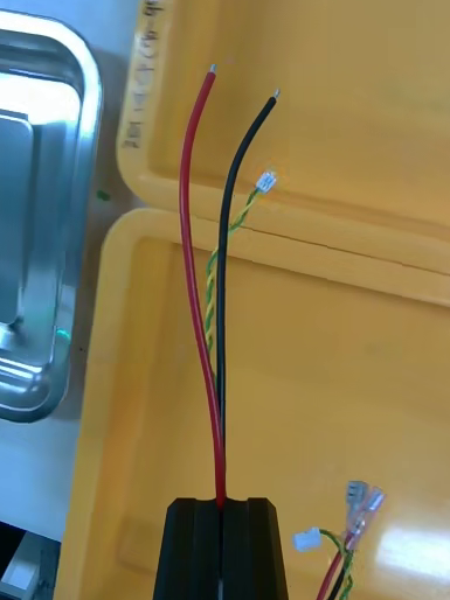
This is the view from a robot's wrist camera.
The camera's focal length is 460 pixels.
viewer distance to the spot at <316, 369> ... 30.5 cm
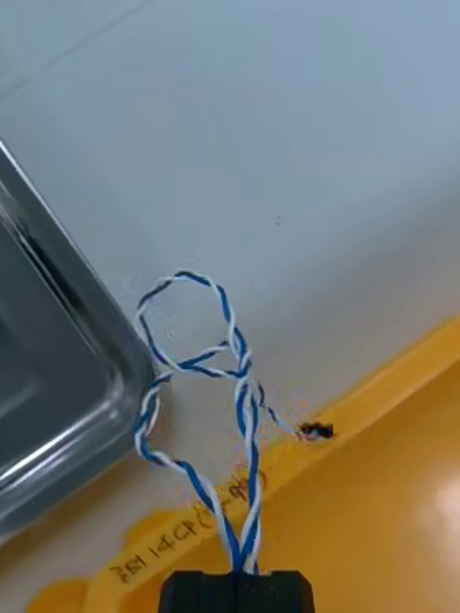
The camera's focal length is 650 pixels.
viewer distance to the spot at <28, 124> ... 34.8 cm
